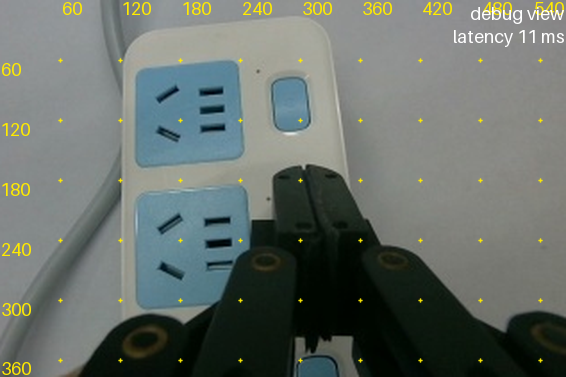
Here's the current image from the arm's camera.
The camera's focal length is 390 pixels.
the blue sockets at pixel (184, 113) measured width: 3.3 cm
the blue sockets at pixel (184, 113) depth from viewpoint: 12.4 cm
